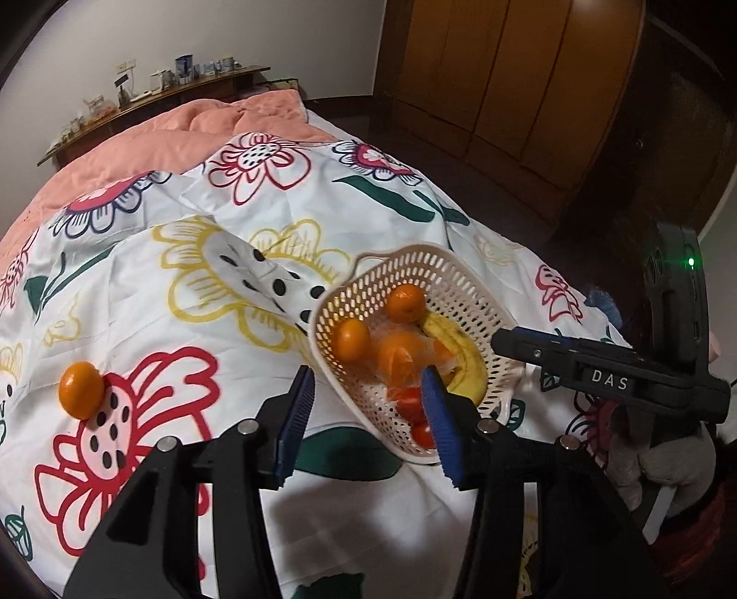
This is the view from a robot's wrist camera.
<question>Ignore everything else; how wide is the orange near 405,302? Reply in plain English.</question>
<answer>Probably around 3.8 centimeters.</answer>
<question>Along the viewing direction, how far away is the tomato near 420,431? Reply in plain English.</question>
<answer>It's roughly 20.1 centimeters from the lens.</answer>
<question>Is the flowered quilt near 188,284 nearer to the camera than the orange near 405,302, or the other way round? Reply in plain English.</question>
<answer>I'd say the flowered quilt.</answer>
